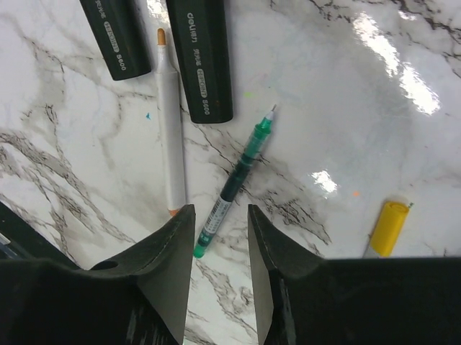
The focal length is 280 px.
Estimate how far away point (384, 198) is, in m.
0.157
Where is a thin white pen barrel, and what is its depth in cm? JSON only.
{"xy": [167, 79], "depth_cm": 14.9}
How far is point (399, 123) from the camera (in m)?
0.137
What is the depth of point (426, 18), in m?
0.116
